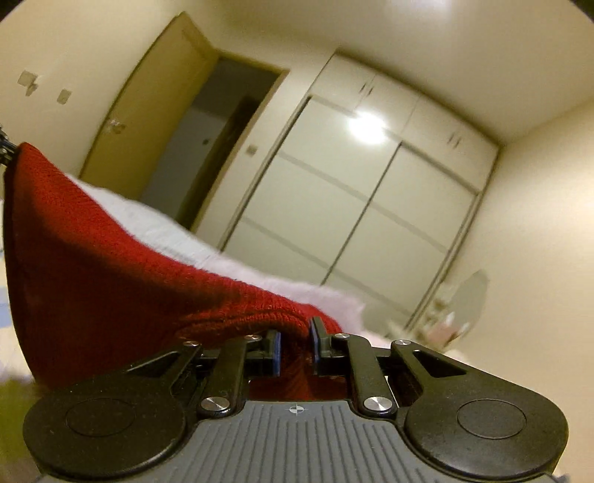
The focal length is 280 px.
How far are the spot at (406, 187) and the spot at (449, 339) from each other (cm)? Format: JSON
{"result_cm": 122}

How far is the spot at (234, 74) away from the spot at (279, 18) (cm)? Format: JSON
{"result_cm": 79}

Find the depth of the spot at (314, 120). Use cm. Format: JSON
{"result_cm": 216}

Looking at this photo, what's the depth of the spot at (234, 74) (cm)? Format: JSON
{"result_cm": 244}

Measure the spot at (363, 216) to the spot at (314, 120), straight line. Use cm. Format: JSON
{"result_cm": 90}

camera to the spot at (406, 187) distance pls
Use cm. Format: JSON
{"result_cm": 210}

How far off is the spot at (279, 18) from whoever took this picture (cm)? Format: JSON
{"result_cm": 192}

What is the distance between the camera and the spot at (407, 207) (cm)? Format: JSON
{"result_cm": 211}

